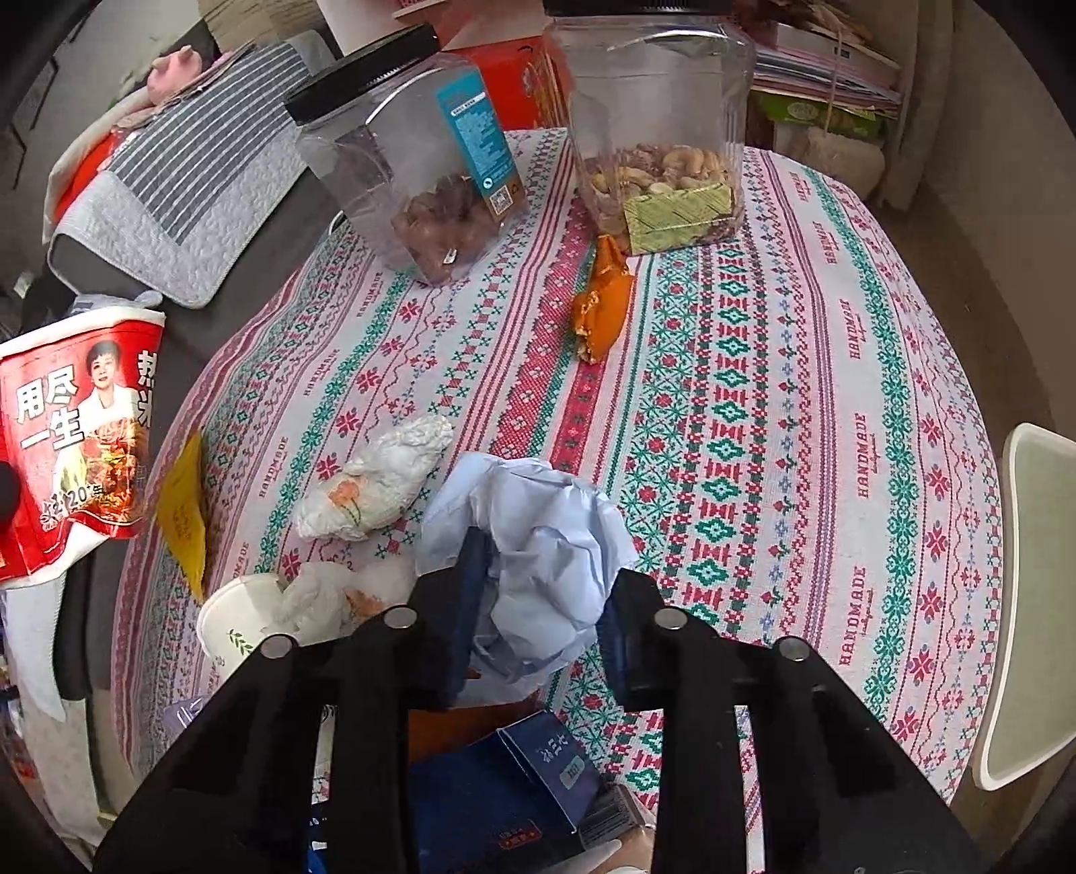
> Which horizontal direction does the white paper cup take toward the dark-blue box @ (x=498, y=787) in this image, right or left?
A: right B: left
A
> Which direction, right or left, gets the orange foil wrapper over to the red-and-green patterned cloth @ (x=774, y=404)?
A: right B: left
A
> Hey, can you tell me if the orange foil wrapper is narrower than 1.8in?
A: No B: Yes
B
> Look at the crumpled pale-blue paper wad: is the red-and-green patterned cloth @ (x=774, y=404) to its left or its right in the photo?
A: right B: left
A
